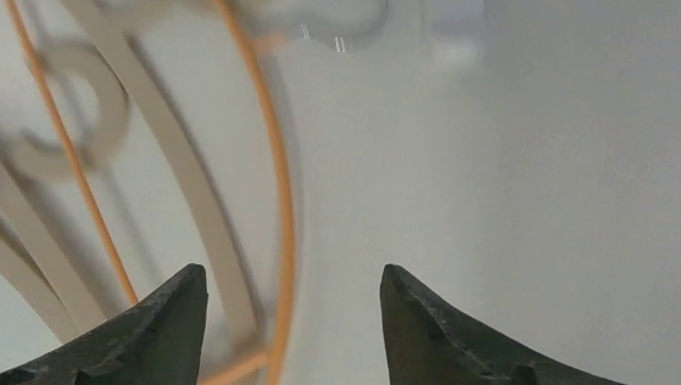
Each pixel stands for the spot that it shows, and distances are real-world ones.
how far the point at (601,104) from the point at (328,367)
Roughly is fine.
20 centimeters
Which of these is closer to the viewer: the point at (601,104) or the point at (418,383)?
the point at (418,383)
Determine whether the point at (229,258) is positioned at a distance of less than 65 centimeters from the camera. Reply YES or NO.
YES
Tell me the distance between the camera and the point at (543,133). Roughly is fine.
29 centimeters
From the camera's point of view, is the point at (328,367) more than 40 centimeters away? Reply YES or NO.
NO
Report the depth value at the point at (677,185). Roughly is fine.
29 centimeters
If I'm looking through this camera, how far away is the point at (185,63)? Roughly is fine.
30 centimeters
